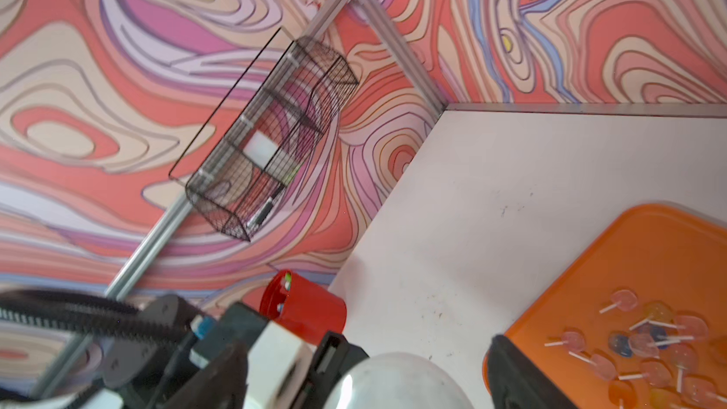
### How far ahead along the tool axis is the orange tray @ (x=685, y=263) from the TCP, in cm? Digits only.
19.9

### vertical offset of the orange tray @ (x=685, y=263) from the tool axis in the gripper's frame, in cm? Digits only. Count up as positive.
-13.3

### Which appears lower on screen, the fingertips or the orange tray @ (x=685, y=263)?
the fingertips

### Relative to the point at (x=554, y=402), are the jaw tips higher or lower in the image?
higher

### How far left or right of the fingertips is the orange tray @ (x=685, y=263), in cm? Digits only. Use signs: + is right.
35.4

